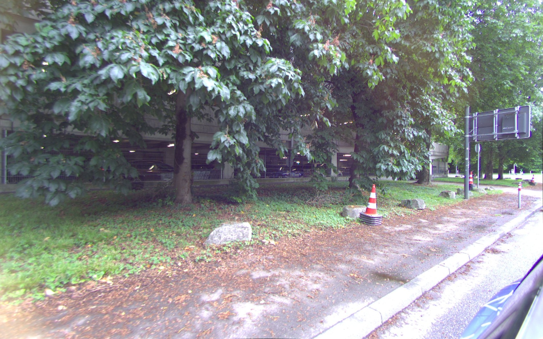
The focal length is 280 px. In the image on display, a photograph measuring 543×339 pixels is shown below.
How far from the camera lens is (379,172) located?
800 cm

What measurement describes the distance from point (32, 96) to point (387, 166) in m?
7.83

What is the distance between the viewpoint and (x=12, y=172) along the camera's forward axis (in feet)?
13.2

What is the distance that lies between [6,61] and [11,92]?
0.33 meters

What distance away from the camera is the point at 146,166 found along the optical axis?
34.9 feet

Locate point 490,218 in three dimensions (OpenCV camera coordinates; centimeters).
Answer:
(628, 143, 793)

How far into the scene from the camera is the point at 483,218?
8.06 m

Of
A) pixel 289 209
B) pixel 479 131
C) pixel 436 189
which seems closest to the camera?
pixel 289 209

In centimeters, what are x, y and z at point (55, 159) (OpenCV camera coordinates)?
(-317, -9, 419)

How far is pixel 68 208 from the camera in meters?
5.90

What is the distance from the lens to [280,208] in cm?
757

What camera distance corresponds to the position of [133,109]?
4.31 m

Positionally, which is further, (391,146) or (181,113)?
(391,146)

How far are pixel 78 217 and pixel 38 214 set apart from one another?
80 cm

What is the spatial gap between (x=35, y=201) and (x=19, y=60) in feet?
6.14

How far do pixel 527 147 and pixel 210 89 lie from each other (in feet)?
123

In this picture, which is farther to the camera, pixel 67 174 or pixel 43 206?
pixel 43 206

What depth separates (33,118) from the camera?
14.1 ft

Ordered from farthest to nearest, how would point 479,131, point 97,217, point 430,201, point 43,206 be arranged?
point 479,131, point 430,201, point 43,206, point 97,217

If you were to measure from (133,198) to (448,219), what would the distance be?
858 centimetres

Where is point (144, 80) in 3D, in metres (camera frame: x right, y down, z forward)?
(-1.31, -0.88, 2.98)

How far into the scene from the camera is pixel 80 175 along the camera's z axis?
15.9ft

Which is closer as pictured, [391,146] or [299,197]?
[391,146]
